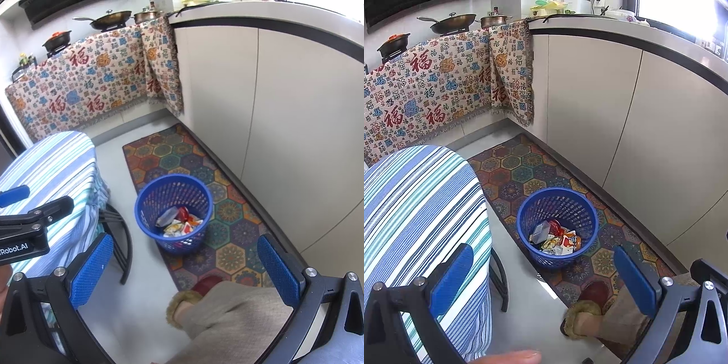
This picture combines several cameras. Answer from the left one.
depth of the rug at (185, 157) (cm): 103.7
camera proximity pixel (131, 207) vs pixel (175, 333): pixel (175, 333)
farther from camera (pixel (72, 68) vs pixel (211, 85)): pixel (72, 68)
